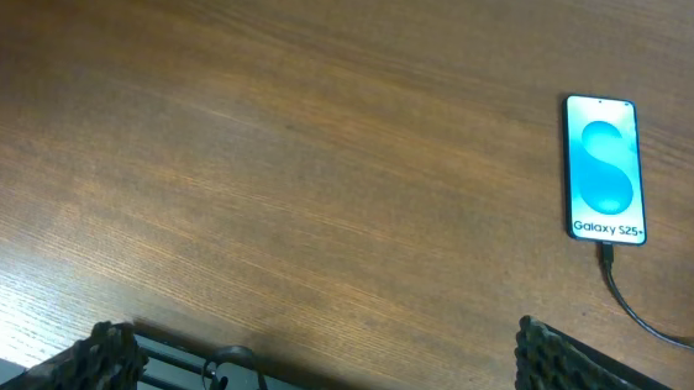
range to the phone @ 606,220 from gripper tips	408 mm
